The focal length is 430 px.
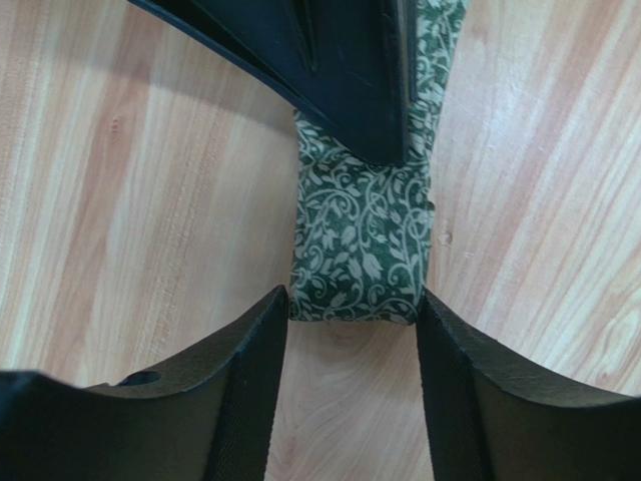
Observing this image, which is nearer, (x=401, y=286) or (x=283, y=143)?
(x=401, y=286)

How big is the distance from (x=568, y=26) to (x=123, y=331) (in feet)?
0.611

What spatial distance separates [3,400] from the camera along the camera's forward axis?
0.114 ft

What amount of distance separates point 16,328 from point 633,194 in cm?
22.6

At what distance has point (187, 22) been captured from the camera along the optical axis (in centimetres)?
10.1

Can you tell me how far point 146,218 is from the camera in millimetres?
158

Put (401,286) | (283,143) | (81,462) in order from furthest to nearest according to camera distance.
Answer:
(283,143) > (401,286) > (81,462)

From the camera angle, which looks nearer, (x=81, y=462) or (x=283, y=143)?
(x=81, y=462)

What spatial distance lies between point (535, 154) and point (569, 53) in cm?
3.4

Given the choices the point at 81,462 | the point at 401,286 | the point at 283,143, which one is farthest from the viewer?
the point at 283,143

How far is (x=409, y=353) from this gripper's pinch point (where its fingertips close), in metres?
0.030

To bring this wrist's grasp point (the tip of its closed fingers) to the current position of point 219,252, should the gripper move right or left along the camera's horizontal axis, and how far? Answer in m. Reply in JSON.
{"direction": "left", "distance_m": 0.046}

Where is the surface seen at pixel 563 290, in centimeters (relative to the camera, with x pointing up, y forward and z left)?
(-1.7, 14.4, -8.5)

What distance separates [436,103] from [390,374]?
94mm

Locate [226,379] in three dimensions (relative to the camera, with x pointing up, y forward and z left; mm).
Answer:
(-25, 78, 17)

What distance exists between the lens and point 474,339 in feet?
0.319

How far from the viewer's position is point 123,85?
0.503 feet

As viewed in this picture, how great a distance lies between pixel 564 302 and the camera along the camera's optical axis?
144mm

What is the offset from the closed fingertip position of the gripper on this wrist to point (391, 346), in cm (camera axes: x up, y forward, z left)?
(-1.8, 0.5, -1.5)

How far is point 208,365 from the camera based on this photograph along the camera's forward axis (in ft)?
0.275

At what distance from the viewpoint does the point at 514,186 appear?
0.141 m

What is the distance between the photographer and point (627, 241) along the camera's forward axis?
0.139m

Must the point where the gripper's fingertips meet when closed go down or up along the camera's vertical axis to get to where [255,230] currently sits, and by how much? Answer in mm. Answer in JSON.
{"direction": "up", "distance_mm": 23}

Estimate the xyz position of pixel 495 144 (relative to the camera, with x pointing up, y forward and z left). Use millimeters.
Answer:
(32, 141, -59)

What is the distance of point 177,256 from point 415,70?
0.334 ft

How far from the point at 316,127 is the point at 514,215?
2.87 inches
